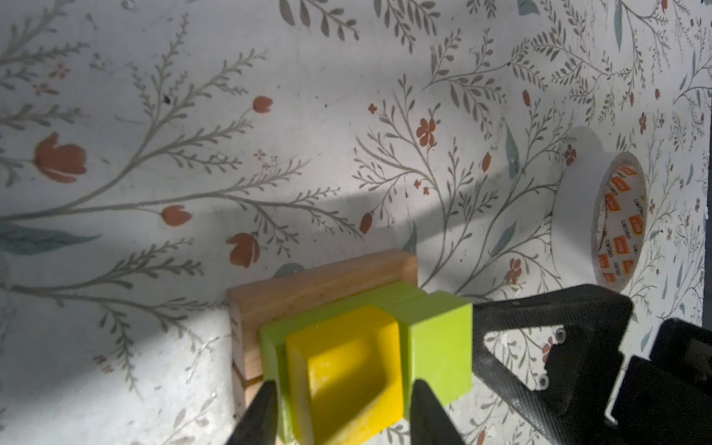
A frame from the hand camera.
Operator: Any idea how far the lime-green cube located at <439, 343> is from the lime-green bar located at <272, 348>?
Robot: 5.3 cm
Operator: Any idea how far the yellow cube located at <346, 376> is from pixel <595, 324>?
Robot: 11.0 cm
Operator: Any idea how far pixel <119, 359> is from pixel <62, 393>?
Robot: 1.5 cm
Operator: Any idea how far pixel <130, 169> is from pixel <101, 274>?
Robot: 2.9 cm
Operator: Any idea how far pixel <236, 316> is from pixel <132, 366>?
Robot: 3.2 cm
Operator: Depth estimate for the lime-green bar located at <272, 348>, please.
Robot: 10.3 cm
